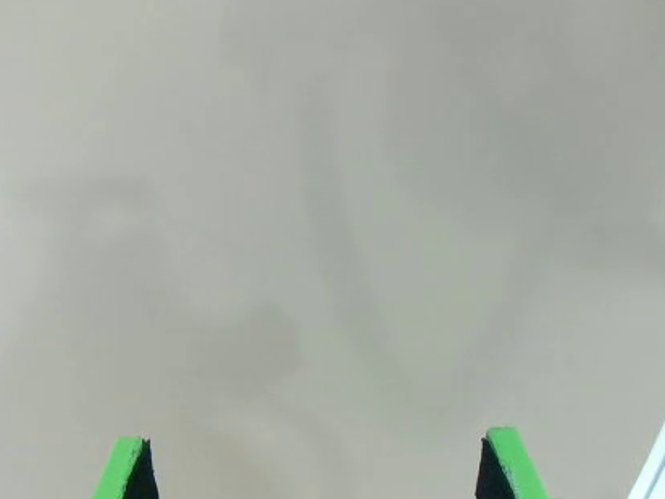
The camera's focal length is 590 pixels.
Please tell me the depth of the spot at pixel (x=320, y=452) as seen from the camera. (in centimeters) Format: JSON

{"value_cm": 31.1}

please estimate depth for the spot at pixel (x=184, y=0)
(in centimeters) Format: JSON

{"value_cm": 35.7}

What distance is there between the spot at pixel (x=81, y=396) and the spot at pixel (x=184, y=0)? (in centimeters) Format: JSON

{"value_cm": 25.8}

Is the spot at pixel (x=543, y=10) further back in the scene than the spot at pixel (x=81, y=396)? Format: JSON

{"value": true}

